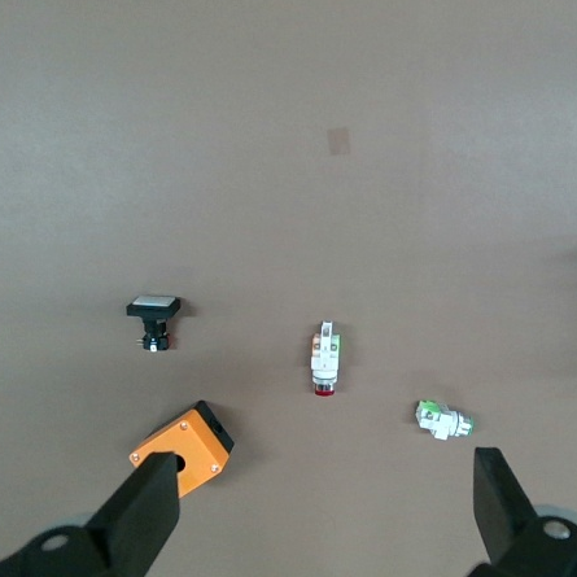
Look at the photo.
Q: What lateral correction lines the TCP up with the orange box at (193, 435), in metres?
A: left: 0.171
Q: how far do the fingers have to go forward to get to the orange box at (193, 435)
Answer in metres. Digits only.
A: 0.366
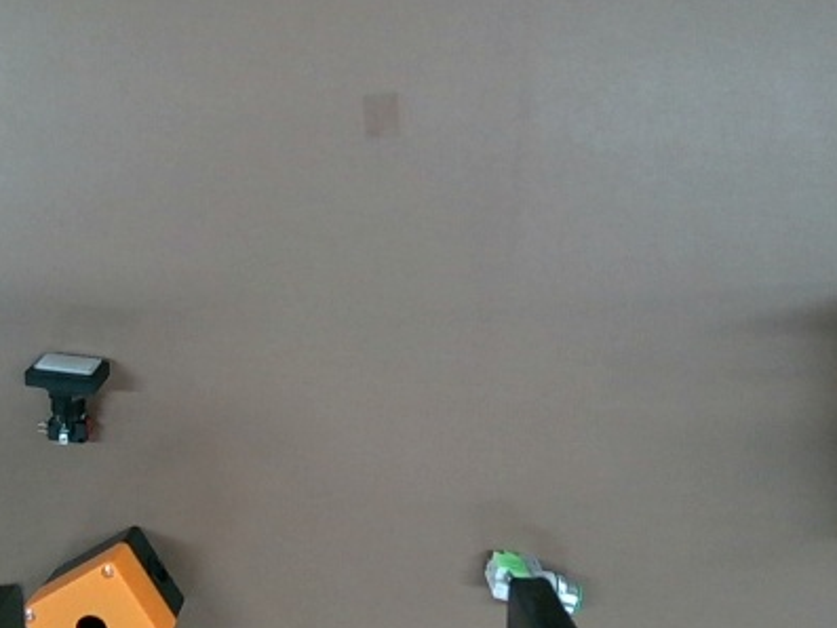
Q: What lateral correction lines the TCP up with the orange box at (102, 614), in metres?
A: left: 0.138
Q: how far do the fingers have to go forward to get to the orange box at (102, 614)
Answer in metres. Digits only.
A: 0.364
